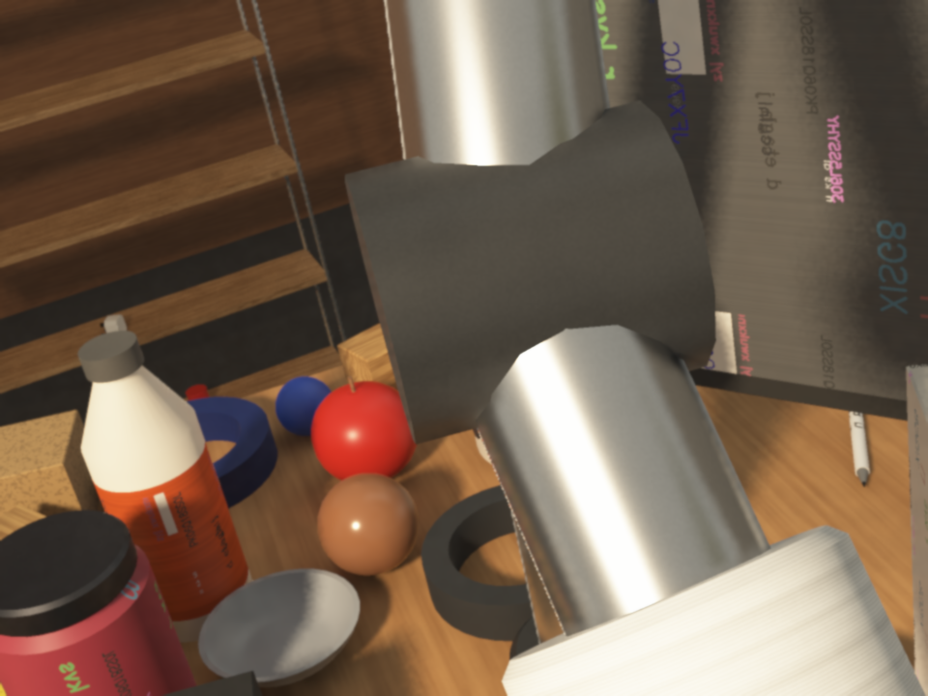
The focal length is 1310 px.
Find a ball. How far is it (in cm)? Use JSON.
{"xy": [300, 403], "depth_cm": 85.8}
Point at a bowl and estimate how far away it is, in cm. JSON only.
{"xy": [280, 626], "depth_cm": 70.9}
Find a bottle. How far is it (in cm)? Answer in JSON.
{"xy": [159, 481], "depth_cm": 67.0}
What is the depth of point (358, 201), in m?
0.247
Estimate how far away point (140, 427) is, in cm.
66.2
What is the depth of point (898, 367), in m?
0.580
